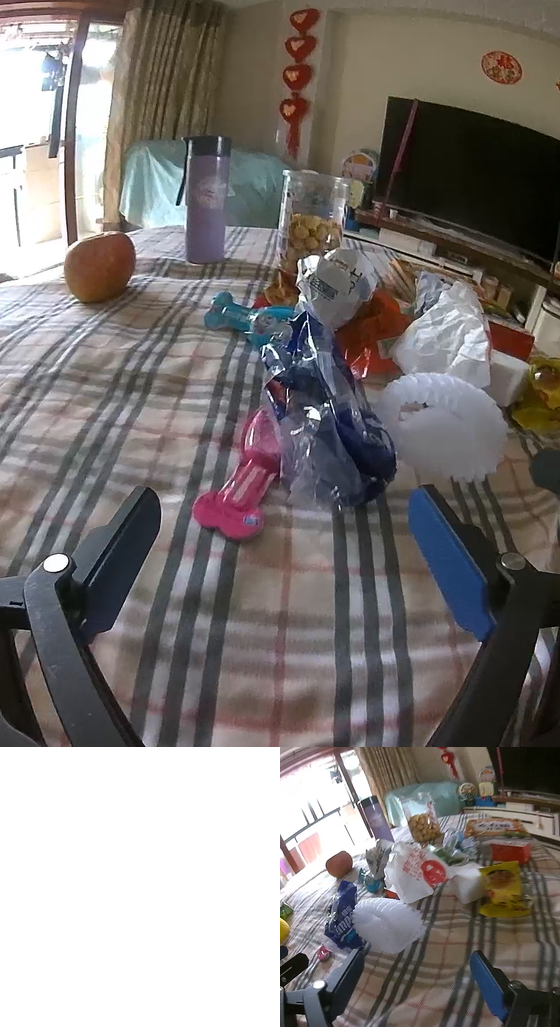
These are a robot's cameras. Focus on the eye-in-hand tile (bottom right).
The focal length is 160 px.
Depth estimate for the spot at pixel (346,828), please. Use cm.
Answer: 310.1 centimetres
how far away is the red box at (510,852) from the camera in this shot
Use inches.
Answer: 9.1 inches
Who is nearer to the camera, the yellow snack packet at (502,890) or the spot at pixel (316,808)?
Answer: the yellow snack packet at (502,890)
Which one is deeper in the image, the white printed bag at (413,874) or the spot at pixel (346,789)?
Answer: the spot at pixel (346,789)
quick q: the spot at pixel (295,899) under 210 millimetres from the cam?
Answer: no
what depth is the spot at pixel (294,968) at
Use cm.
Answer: 11.7 centimetres
